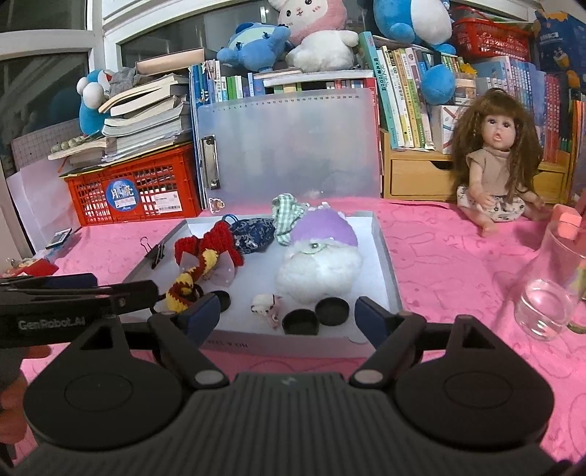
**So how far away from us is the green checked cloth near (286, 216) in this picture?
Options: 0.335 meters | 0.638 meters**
0.335 meters

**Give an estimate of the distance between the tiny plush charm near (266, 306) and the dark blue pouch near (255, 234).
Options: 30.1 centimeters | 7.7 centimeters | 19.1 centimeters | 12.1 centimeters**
12.1 centimeters

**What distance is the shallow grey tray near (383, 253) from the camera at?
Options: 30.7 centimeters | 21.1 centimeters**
30.7 centimeters

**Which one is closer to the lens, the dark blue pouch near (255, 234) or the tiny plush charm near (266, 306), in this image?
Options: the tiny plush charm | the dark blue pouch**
the tiny plush charm

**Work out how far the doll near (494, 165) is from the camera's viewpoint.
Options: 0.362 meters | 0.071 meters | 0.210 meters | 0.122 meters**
0.362 meters

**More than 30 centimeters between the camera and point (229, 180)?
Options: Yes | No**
Yes

